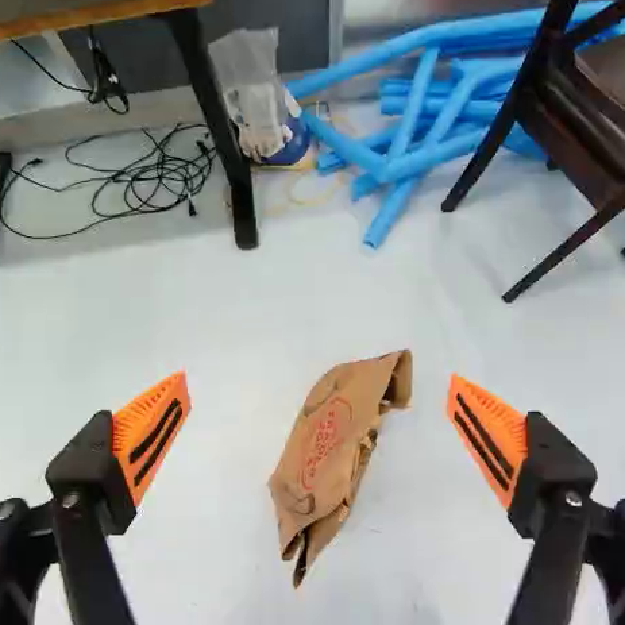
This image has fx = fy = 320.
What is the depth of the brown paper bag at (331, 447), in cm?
51.6
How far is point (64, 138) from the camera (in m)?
1.20
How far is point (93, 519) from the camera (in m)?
0.10
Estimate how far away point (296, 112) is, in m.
1.05
